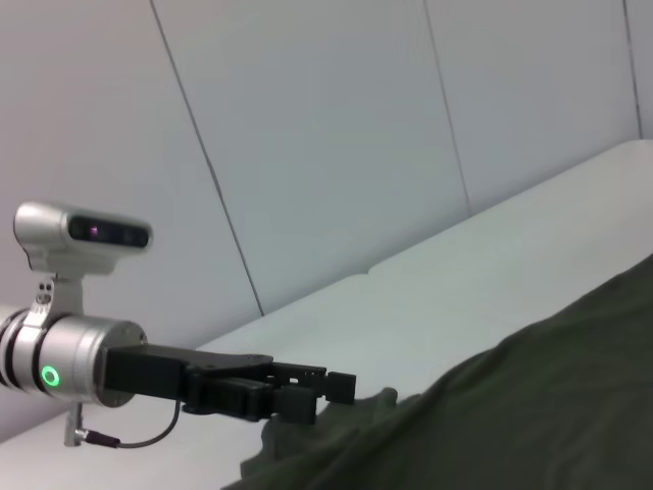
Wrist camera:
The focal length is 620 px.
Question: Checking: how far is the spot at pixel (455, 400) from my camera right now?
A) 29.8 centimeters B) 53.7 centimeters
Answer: B) 53.7 centimeters

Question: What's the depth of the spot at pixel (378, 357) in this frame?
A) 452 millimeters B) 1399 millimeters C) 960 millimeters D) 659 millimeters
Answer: D) 659 millimeters

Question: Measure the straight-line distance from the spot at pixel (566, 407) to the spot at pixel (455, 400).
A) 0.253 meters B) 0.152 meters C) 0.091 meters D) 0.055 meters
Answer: C) 0.091 meters

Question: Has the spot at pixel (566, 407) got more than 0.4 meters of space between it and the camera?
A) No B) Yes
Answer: B) Yes

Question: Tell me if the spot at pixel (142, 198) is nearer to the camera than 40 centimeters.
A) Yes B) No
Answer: B) No

